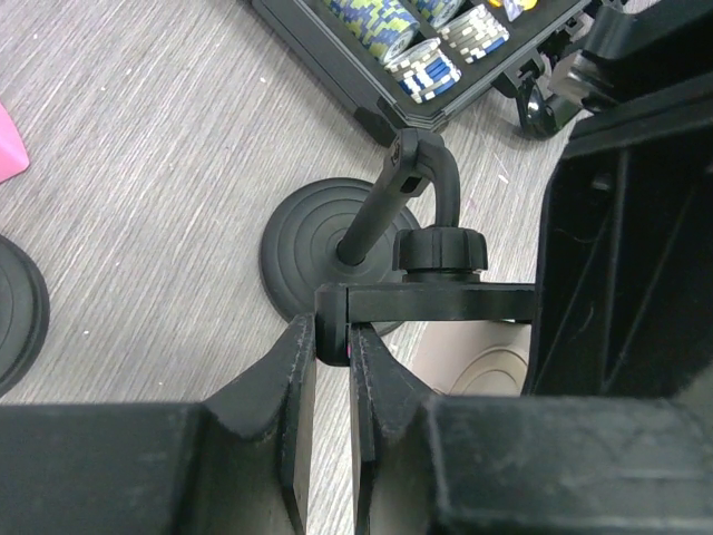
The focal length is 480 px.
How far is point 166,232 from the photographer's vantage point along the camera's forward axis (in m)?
0.30

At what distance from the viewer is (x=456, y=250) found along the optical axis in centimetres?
14.4

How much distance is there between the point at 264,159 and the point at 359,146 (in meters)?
0.07

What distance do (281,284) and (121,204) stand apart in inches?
4.51

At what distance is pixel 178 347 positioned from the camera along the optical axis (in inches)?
11.32

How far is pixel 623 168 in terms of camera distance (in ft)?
0.30

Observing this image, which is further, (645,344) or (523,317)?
(523,317)

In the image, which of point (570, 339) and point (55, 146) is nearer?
point (570, 339)

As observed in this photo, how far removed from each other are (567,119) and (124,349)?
36.0 cm

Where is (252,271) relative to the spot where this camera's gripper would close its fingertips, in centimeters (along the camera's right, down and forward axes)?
(-5.9, -1.6, 16.1)

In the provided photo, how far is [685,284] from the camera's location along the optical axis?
0.09 m

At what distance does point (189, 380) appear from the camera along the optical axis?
28.4 centimetres

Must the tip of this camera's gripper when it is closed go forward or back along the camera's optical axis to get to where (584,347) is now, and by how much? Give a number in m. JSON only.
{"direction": "back", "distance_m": 0.045}

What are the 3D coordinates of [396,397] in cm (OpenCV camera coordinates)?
(0.7, 2.3, 8.5)

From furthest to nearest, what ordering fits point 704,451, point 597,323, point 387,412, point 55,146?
point 55,146
point 597,323
point 387,412
point 704,451

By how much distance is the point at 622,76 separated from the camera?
100 millimetres

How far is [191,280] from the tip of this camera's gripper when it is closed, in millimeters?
178

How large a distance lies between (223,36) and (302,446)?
340mm

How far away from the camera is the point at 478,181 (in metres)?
0.37

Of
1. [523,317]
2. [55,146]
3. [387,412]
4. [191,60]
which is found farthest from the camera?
[191,60]

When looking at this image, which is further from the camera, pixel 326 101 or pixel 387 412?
pixel 326 101

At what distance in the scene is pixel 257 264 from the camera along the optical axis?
1.023 ft

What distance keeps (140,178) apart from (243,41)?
0.13 meters

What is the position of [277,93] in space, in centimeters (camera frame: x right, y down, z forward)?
(-5.7, -12.7, 34.7)

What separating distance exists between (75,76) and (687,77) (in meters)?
0.35

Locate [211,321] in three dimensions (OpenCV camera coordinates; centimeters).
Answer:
(-9.1, 3.4, 29.6)

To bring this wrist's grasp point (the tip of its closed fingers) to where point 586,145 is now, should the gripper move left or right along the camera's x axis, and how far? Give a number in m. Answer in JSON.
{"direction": "right", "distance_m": 0.058}
